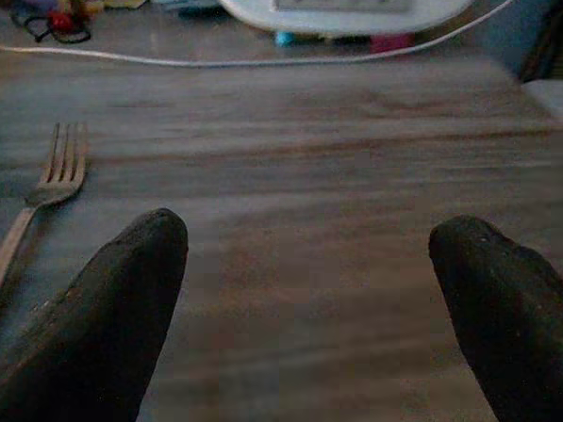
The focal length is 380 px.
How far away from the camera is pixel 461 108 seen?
0.271 m

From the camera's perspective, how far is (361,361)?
0.128 m

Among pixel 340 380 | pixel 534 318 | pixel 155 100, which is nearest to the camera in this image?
pixel 534 318

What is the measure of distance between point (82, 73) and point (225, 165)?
197mm

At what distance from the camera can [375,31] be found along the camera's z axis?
332 mm

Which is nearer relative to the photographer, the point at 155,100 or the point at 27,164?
the point at 27,164

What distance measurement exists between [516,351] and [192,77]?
0.304 metres

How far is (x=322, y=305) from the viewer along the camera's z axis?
145mm

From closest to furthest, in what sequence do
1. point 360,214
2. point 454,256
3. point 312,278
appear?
point 454,256 < point 312,278 < point 360,214

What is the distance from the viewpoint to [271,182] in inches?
8.05

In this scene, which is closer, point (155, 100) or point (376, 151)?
point (376, 151)

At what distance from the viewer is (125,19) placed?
0.443 meters

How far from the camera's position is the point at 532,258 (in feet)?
0.242

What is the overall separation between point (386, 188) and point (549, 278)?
0.135 m

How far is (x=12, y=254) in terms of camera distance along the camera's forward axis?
162 millimetres

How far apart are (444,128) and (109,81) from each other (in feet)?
0.851

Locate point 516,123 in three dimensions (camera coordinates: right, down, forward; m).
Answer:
(0.157, -0.058, 0.254)

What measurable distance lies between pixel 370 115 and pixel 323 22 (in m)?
0.127

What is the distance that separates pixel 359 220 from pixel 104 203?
0.127 m

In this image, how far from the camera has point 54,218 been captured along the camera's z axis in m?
0.183

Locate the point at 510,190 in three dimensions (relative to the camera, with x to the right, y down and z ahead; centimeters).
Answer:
(12.0, -1.1, 19.9)

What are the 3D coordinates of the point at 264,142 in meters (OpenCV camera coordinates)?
(-0.011, -0.042, 0.236)

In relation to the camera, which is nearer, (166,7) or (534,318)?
(534,318)
